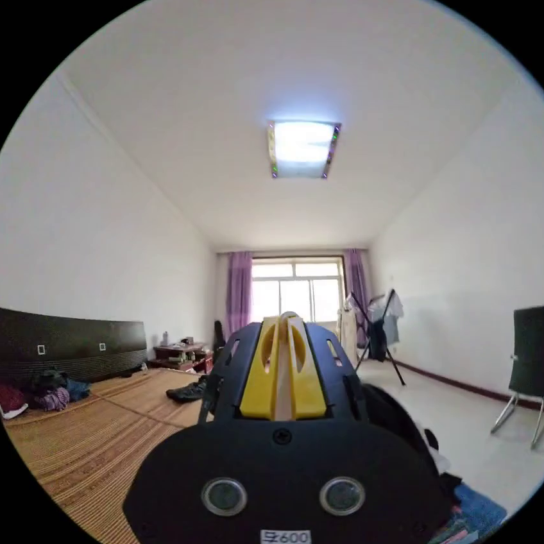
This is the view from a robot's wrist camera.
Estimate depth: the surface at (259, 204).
8.6 feet
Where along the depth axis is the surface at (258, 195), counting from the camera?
7.9 feet
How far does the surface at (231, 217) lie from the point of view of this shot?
9.5 feet
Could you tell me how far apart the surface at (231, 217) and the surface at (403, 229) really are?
9.5 feet
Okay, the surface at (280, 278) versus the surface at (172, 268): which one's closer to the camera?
the surface at (172, 268)
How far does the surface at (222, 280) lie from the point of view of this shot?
13.4 feet
